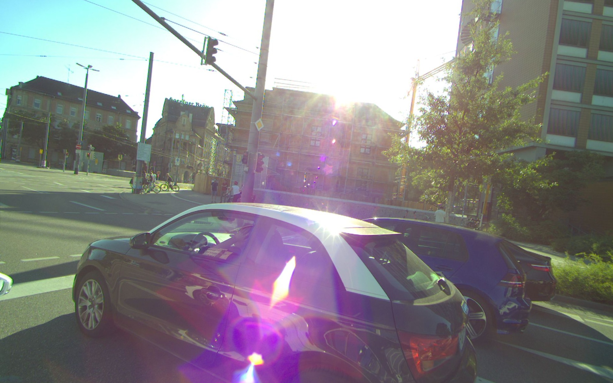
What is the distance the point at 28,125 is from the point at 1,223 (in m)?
73.7

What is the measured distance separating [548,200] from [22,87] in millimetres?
95509

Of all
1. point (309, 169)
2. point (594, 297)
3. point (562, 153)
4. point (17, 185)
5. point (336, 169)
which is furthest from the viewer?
point (309, 169)

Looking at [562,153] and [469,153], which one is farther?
[562,153]

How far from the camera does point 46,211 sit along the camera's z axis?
10520mm

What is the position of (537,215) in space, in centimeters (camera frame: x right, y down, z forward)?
(1798, 114, 2462)

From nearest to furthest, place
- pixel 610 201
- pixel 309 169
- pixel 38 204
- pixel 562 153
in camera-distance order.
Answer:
pixel 38 204, pixel 610 201, pixel 562 153, pixel 309 169

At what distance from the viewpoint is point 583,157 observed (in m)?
22.5

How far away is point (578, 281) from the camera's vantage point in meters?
7.71

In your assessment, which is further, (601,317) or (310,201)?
(310,201)

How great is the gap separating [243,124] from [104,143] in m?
51.5

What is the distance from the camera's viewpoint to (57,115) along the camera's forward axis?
73.5 m

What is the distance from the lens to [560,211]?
89.0ft

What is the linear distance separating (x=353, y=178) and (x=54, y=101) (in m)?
75.9

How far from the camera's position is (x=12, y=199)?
12423mm

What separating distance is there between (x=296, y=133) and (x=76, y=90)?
236 ft

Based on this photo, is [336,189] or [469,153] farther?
[336,189]

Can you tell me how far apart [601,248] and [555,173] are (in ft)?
25.2

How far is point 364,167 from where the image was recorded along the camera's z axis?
38164mm

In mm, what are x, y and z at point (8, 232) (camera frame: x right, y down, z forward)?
(-6388, 667, 6731)

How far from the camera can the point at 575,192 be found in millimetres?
21493

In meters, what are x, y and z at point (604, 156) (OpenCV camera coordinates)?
(20.84, -2.91, 22.12)

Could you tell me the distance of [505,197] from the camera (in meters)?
25.0
